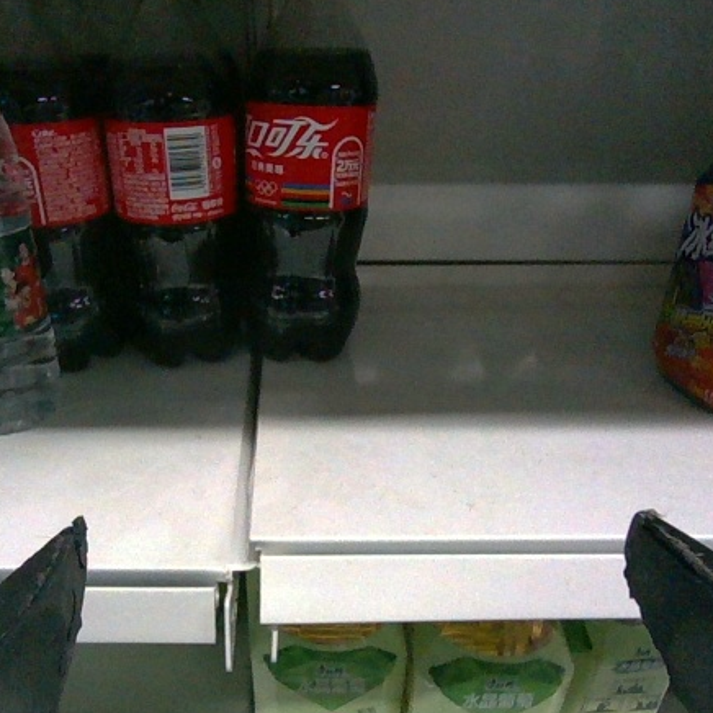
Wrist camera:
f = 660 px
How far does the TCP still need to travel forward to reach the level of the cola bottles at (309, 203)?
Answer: ~12.4 in
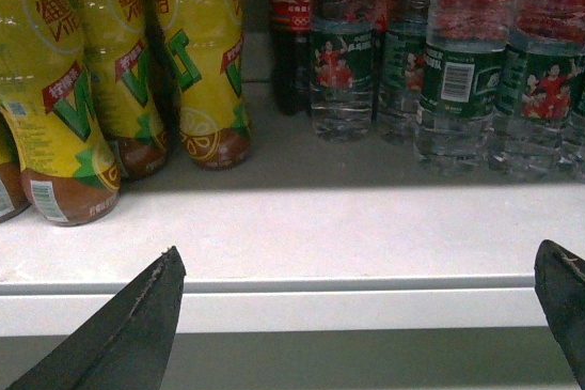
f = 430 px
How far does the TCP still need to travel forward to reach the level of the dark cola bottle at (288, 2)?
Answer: ~15.5 in
